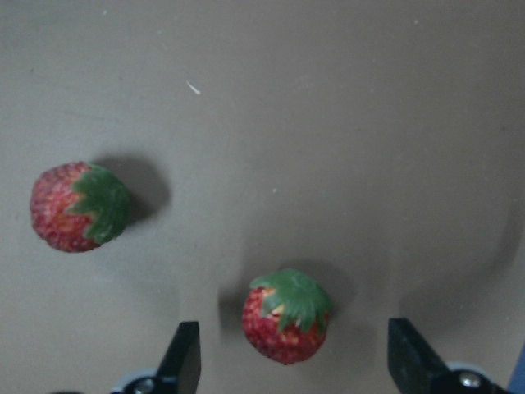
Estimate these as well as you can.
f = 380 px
What's the move from fingertips to the strawberry at (287, 309), per gripper axis (cm)?
Answer:
The end effector reaches the strawberry at (287, 309) with its fingertips after moving 0.4 cm to the left, 2.3 cm up and 2.9 cm back.
